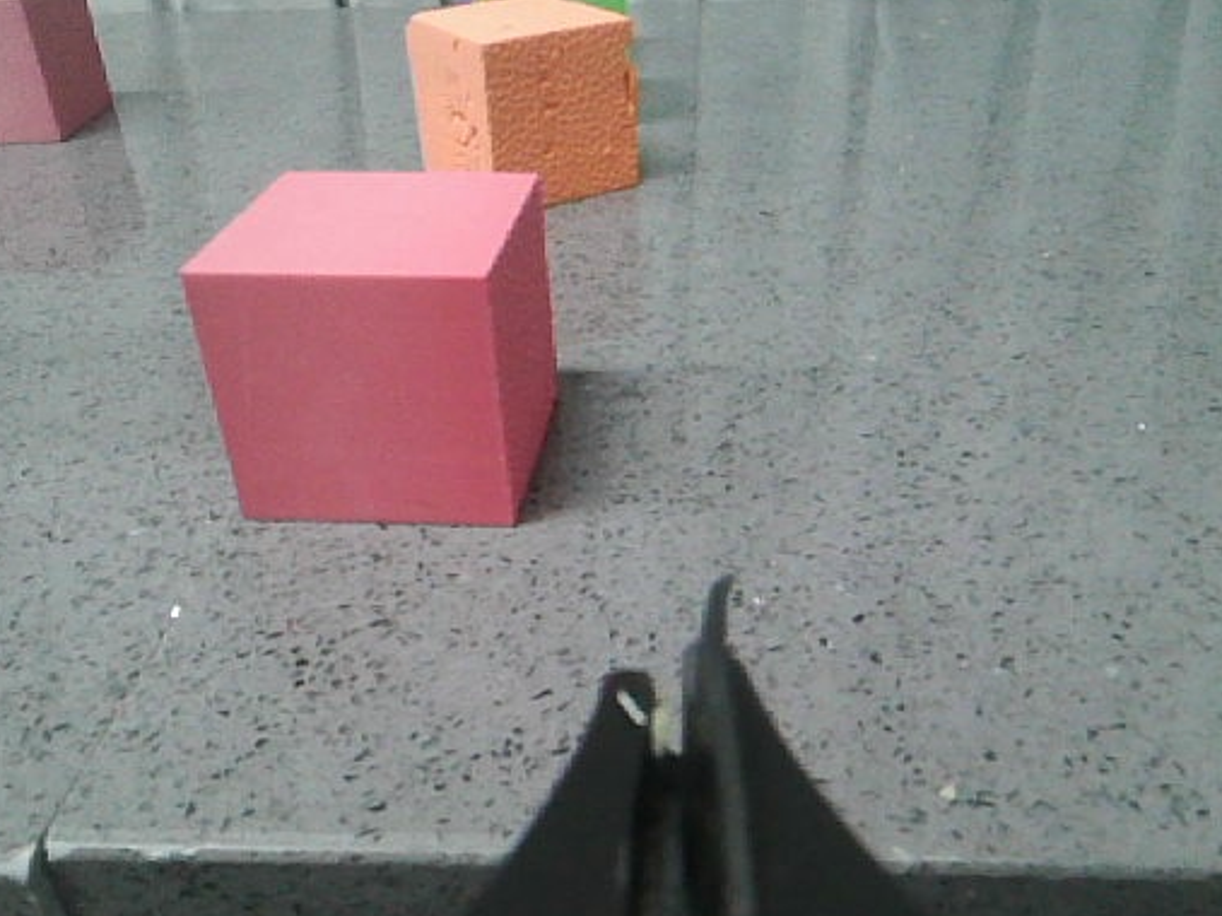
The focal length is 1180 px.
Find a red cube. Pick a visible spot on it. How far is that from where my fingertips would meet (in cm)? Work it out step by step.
Where the fingertips would meet: pixel (685, 758), depth ≈ 11.7 cm
Red cube: pixel (369, 304), depth ≈ 23.4 cm
Forward = object depth − fingertip depth = 23.4 − 11.7 = 11.7 cm
Right of the fingertips ≈ -5.9 cm
Down from the fingertips ≈ -5.7 cm
Straight-line distance = √(forward² + right² + down²) = √(11.7² + (-5.9)² + (-5.7)²) = 14.3 cm
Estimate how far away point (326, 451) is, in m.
0.254
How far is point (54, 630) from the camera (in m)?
0.235
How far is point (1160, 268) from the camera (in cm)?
36.5
